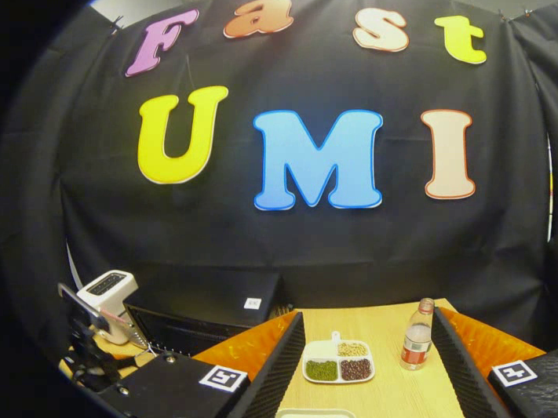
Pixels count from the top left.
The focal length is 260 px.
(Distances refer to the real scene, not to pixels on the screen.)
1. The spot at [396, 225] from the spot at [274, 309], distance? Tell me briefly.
Best guess: 42.9 centimeters.
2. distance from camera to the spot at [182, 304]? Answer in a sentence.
I'd estimate 48.3 centimeters.
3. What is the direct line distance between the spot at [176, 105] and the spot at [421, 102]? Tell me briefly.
Best guess: 77.0 centimeters.
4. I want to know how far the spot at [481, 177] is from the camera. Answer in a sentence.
The camera is 59.2 centimeters from the spot at [481, 177].
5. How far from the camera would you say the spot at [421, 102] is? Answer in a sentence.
It's about 60.5 centimeters away.
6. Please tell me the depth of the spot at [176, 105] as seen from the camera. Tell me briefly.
71.0 centimeters.
